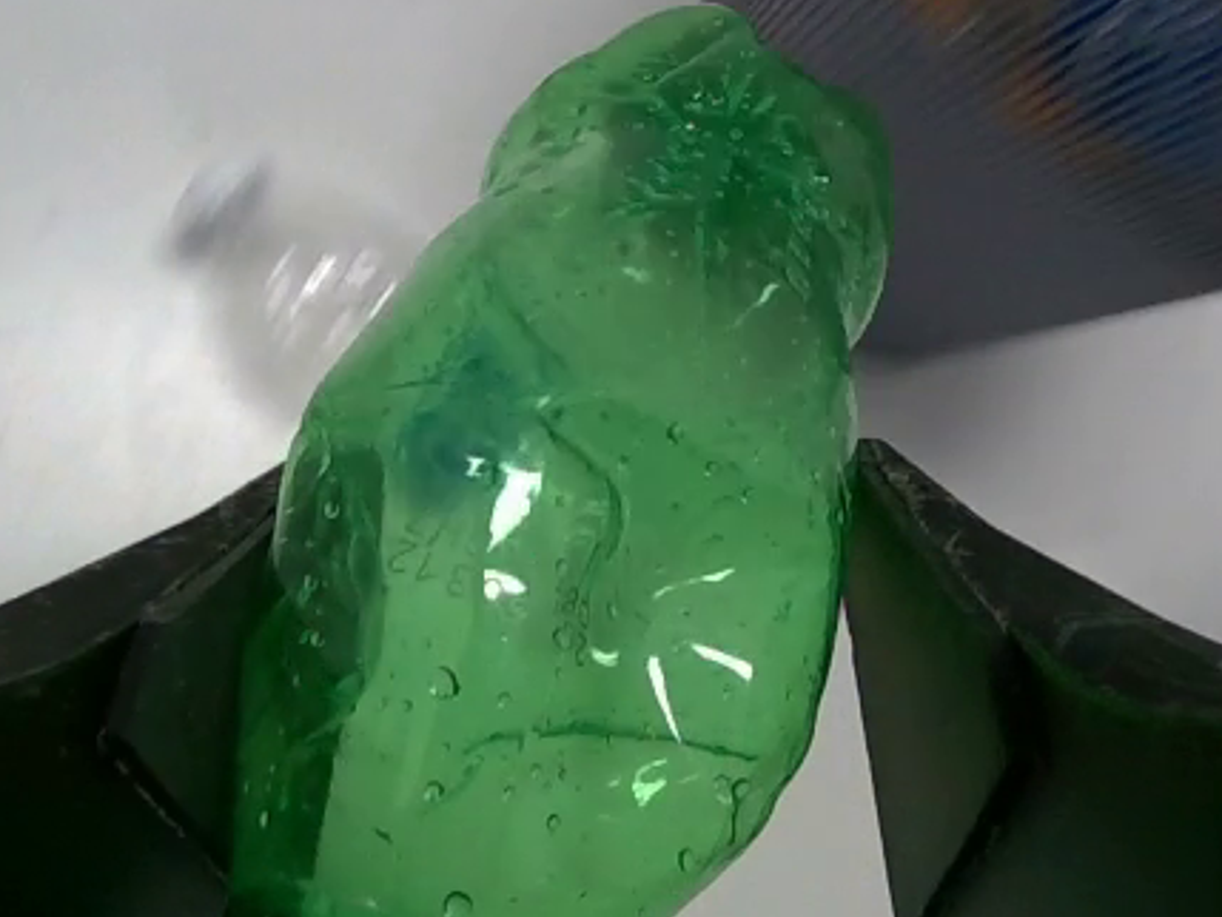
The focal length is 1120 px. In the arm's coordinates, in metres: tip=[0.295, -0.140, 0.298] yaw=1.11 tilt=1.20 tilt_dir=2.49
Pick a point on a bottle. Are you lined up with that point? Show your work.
Bottle: at (536, 659)
Going straight down, the gripper lands at: (604, 461)
Offset right in the image ~ -0.026 m
Offset up in the image ~ -0.024 m
Image right, in the arm's axes = (cos(yaw), sin(yaw)) = (cos(1.11), sin(1.11)) = (0.445, 0.896)
Image up, in the arm's axes = (-sin(yaw), cos(yaw)) = (-0.896, 0.445)
Move = offset right * image right + offset up * image up = -0.026 * (0.445, 0.896) + (-0.024) * (-0.896, 0.445) = (0.010, -0.034) m
New position = tip + move = (0.295, -0.140) + (0.010, -0.034) = (0.305, -0.174) m
Distance to move = sqrt(0.010**2 + (-0.034)**2) = 0.035 m
Lined up (within 0.02 m)? 0.035 >= 0.02, so no
